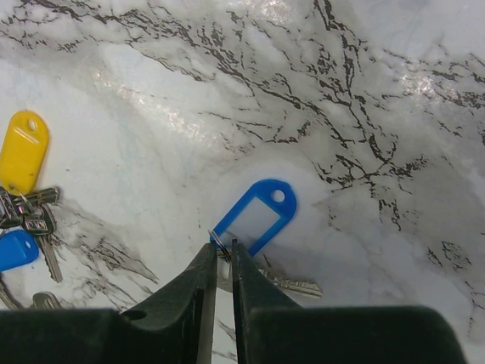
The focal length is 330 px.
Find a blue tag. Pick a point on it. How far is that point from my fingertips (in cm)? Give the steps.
Where the fingertips would meet: at (223, 250), depth: about 14.9 cm
Blue tag: at (17, 250), depth: about 20.2 cm
Ahead = object depth - fingertip depth = 20.2 - 14.9 = 5.3 cm
Right of the fingertips: about -12.9 cm
Down from the fingertips: about 0.8 cm
Straight-line distance = sqrt(ahead^2 + right^2 + down^2) = sqrt(5.3^2 + (-12.9)^2 + 0.8^2) = 14.0 cm
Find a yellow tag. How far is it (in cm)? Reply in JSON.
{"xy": [26, 138], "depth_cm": 16.8}
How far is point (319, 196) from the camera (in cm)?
13.6
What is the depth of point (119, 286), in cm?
19.1
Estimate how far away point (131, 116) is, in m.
0.149
